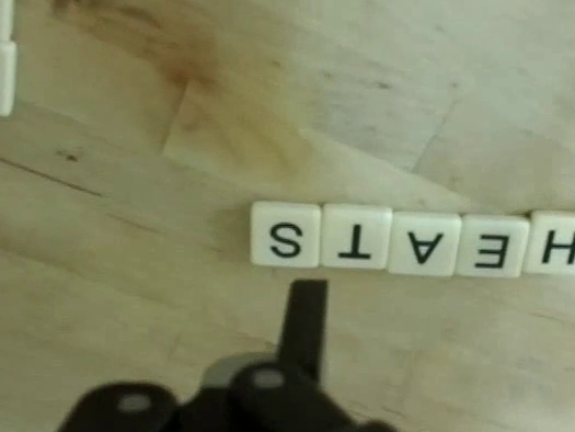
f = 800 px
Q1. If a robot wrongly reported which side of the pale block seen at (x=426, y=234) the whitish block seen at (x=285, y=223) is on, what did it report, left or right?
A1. right

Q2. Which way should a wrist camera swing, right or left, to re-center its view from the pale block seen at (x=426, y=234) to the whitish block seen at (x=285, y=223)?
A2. left

